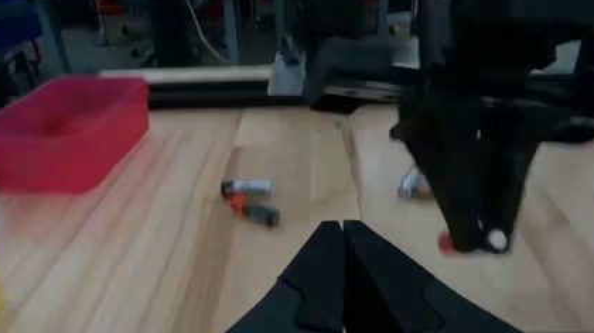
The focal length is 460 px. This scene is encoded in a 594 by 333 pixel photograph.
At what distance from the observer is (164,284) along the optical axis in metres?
0.353

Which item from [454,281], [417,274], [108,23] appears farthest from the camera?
[108,23]

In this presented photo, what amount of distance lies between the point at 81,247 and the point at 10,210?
11.3 cm

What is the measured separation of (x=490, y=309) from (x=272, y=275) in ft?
0.522

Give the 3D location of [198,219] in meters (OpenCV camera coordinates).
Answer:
(-0.091, 0.049, 0.425)

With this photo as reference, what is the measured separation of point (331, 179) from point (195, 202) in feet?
0.455

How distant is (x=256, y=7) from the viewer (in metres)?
3.394

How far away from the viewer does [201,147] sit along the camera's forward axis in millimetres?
548

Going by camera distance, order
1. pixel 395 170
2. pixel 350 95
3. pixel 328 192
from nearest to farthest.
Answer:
pixel 350 95, pixel 328 192, pixel 395 170

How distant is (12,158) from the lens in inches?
17.74

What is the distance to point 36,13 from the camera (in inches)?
119.14

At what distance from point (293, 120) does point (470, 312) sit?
0.551 meters

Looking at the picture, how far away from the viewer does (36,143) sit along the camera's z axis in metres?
0.439

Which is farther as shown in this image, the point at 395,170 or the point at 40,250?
the point at 395,170

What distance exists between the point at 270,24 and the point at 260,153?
3.061 meters

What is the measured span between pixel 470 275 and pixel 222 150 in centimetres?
31.1

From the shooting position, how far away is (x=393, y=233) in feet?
1.296

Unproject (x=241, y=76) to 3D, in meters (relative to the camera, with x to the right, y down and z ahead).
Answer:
(-0.088, -0.141, 0.721)

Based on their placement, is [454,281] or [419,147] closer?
[419,147]

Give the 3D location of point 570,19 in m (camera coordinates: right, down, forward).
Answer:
(0.118, -0.064, 0.195)

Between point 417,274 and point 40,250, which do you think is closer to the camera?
point 417,274

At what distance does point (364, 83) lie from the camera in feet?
0.746

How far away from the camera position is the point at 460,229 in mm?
241
